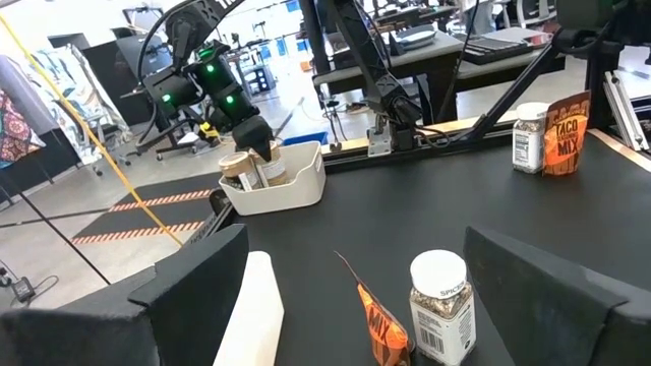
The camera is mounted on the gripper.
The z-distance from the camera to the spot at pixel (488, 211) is 48.9 cm.
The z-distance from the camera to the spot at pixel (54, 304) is 203.7 cm.
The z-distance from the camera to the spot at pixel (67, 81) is 451.2 cm.
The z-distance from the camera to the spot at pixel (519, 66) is 92.4 cm.
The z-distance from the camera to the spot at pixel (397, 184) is 62.6 cm.
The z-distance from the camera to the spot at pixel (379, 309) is 30.5 cm.
